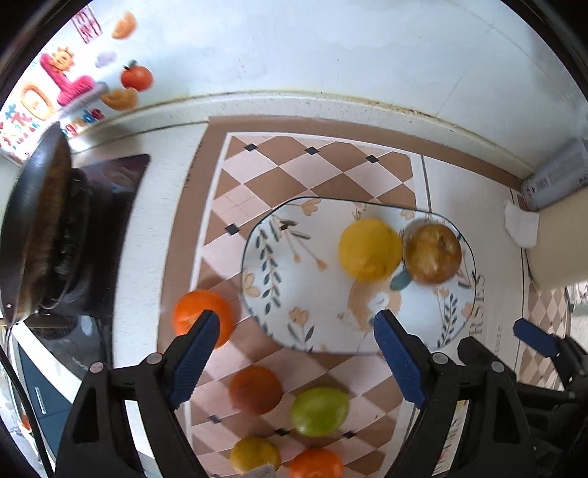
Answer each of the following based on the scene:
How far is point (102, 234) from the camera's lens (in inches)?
10.03

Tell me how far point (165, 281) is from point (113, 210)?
0.534 ft

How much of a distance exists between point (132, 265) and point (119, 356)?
0.449 ft

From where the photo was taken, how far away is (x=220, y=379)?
220 mm

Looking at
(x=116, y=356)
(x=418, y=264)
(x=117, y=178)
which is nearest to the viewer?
(x=418, y=264)

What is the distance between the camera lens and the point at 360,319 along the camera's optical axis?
0.743 feet

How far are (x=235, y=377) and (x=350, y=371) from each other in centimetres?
12.6

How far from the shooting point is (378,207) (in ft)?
0.765

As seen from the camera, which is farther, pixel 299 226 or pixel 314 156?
pixel 314 156

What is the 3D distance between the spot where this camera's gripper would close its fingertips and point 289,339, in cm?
9.4

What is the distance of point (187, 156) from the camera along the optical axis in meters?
0.283

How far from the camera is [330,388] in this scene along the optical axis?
0.199 m

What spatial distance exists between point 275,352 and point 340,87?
33.7 cm

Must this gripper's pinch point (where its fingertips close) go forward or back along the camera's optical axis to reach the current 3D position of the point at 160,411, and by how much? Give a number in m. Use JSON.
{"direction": "back", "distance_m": 0.090}

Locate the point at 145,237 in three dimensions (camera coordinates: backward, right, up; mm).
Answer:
(-257, -205, 17)

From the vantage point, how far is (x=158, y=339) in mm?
229

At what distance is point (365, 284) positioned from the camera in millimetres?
236

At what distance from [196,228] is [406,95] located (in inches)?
13.00

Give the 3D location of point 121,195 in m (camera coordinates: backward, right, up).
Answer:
(-0.270, -0.275, 0.086)

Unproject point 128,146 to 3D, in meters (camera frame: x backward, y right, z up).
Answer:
(-0.295, -0.308, 0.188)

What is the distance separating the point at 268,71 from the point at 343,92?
0.105 m

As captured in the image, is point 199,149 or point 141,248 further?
point 199,149

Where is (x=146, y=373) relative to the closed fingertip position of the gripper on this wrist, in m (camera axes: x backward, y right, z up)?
(0.077, -0.049, -0.006)

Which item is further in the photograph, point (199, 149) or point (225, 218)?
point (199, 149)

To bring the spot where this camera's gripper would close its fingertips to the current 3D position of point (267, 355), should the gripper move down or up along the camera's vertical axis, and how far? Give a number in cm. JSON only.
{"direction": "down", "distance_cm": 8.1}

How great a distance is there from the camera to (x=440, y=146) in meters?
0.285

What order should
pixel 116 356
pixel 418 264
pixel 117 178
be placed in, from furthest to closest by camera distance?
pixel 117 178 > pixel 116 356 > pixel 418 264
